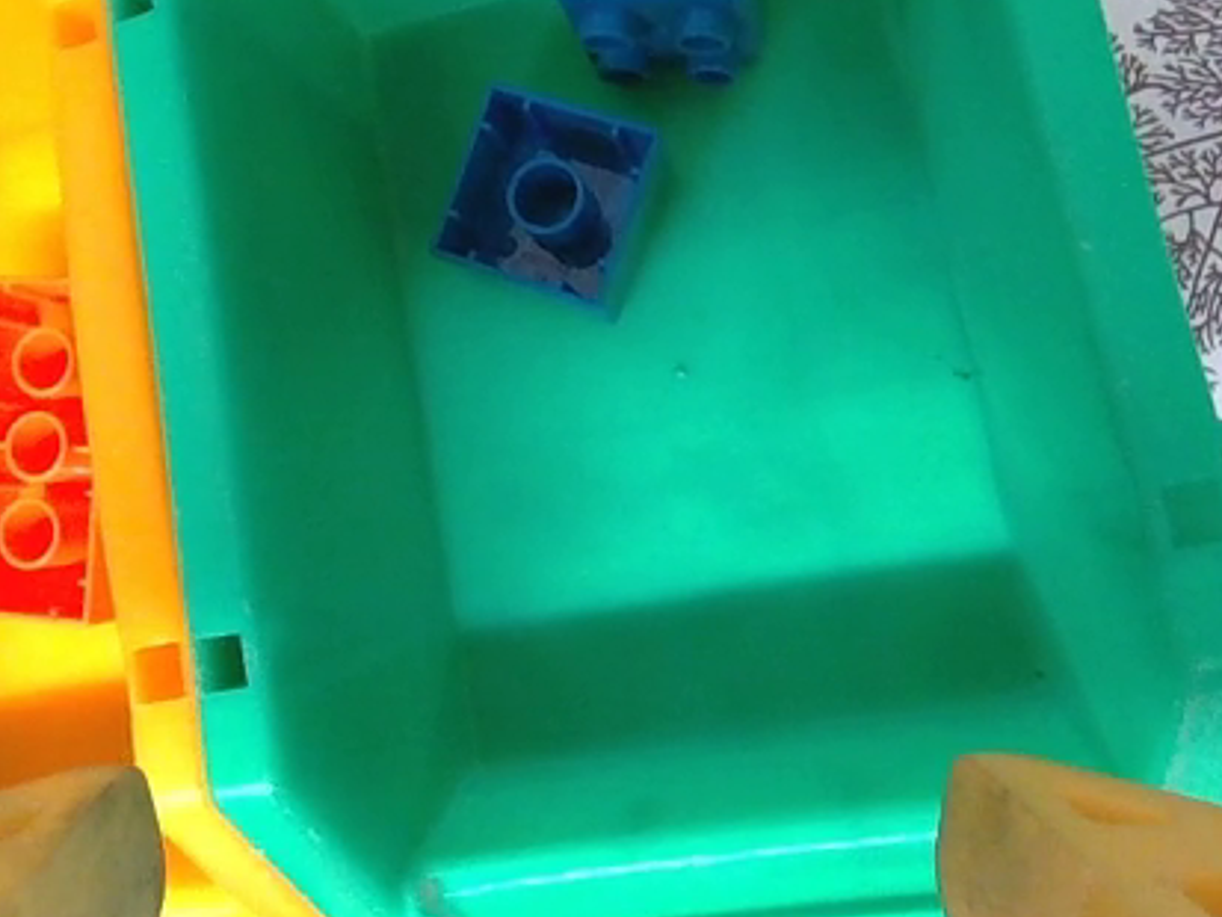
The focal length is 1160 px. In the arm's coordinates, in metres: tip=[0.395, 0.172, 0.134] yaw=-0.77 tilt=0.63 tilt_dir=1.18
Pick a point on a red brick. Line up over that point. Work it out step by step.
Red brick: pixel (28, 451)
Going straight down, the gripper lands at: (711, 663)
Gap right in the image ≈ -0.122 m
Gap up in the image ≈ 0.040 m
Image right, in the arm's axes = (cos(yaw), sin(yaw)) = (cos(-0.77), sin(-0.77)) = (0.718, -0.696)
Image up, in the arm's axes = (-sin(yaw), cos(yaw)) = (0.696, 0.718)
Move = gap right × image right + gap up × image up = -0.122 × (0.718, -0.696) + 0.040 × (0.696, 0.718) = (-0.060, 0.114) m
New position = tip + move = (0.395, 0.172) + (-0.060, 0.114) = (0.335, 0.286) m
Distance to move = √((-0.060)² + 0.114²) = 0.129 m
Lined up to begin with (within 0.02 m)? 0.129 ≥ 0.02, so no
